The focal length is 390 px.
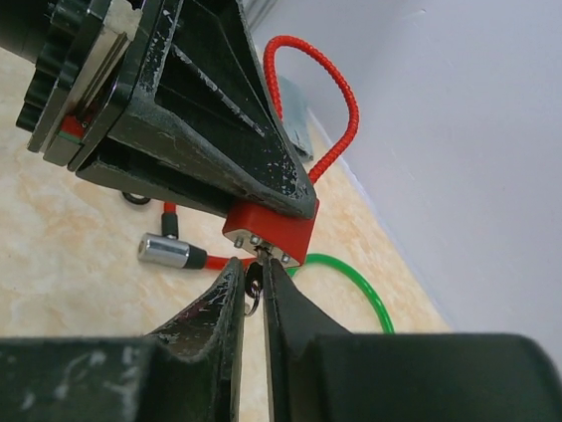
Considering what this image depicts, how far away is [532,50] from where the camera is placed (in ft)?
1.699

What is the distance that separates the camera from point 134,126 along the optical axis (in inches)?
3.94

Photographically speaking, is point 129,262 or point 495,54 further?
point 495,54

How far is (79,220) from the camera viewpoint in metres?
0.326

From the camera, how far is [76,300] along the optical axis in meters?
0.287

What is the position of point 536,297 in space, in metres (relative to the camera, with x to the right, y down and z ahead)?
(0.352, 0.119, 0.544)

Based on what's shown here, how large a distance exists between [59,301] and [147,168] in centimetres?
20.3

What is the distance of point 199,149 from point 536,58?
57.0 centimetres

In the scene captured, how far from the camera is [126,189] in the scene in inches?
5.63

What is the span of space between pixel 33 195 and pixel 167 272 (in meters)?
0.129

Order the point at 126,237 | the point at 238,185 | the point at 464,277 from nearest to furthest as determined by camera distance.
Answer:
the point at 238,185 < the point at 126,237 < the point at 464,277

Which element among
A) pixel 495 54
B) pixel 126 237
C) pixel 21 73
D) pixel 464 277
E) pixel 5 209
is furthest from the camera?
pixel 464 277

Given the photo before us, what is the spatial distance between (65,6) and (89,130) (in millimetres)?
32

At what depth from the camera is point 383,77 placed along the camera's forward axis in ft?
2.140

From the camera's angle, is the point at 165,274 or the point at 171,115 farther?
the point at 165,274

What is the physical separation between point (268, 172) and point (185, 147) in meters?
0.039

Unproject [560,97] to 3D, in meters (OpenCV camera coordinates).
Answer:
(0.355, -0.145, 0.505)

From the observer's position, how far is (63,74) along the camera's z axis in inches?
3.61

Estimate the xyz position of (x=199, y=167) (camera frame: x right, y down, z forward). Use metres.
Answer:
(-0.025, -0.013, 0.119)

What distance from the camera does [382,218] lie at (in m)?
0.679

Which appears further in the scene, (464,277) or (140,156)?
(464,277)

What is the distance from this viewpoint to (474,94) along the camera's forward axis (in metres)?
0.567

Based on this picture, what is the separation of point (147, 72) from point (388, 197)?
611 millimetres
